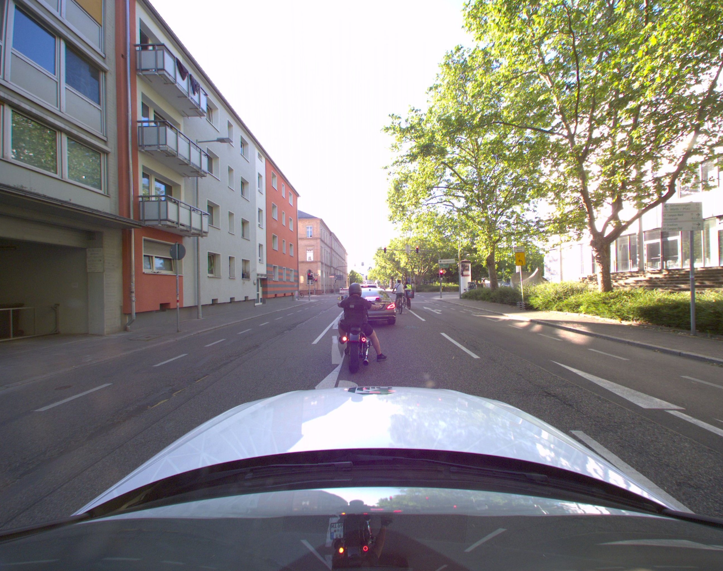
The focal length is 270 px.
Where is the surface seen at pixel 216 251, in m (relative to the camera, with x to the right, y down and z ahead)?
(-8.35, -1.80, 15.07)

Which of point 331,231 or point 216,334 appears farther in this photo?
point 331,231

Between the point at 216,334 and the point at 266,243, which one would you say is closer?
the point at 216,334

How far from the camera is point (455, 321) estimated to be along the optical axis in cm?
1137

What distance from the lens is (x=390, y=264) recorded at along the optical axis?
7197 centimetres

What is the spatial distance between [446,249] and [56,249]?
48593 millimetres

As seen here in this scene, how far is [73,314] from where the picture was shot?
905 cm

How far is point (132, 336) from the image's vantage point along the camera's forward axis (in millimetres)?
8833

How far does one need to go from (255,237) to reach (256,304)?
5118 millimetres

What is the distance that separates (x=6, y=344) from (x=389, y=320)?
36.6 feet

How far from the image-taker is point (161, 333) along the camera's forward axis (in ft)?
30.8

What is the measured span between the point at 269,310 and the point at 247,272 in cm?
351

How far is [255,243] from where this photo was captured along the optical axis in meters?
20.1

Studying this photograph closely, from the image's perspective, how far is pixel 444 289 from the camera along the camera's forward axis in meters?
51.7

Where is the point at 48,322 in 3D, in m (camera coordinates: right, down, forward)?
(-10.68, 1.29, 9.08)

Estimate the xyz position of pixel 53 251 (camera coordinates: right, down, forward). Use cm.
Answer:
(-1050, -106, 906)

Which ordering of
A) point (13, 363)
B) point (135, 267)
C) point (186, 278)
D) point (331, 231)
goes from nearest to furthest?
1. point (13, 363)
2. point (135, 267)
3. point (186, 278)
4. point (331, 231)

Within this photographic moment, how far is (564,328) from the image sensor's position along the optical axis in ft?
30.8

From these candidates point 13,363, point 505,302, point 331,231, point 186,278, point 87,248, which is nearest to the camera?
point 13,363

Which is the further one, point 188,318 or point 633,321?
point 188,318

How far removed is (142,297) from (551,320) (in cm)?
1566

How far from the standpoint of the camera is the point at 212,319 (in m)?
13.1

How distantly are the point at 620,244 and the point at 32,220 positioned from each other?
37.2 m
